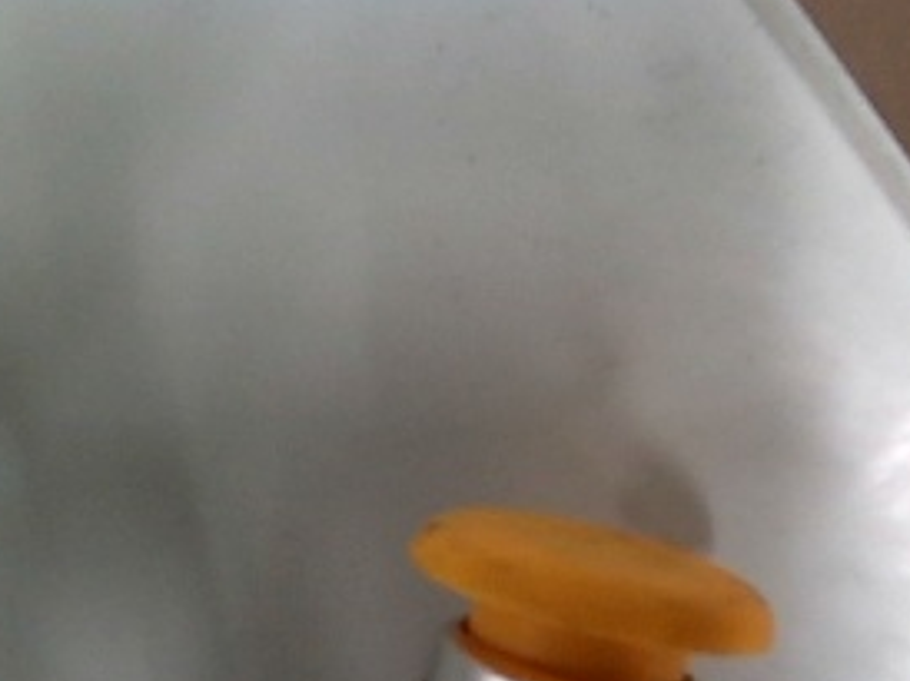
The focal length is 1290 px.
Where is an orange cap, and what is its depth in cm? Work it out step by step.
Position in the image: (589, 612)
Opposite edges: (417, 559), (732, 654)
Size in pixels = sqrt((732 - 417)**2 + (654 - 559)**2) = 329 px
True size ~ 3.4 cm
Distance from the camera = focal length * true size / size in pixels = 1290 * 3.4 / 329 = 13.3 cm
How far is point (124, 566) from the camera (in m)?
0.165
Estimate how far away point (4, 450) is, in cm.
16.6
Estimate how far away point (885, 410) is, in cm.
15.3
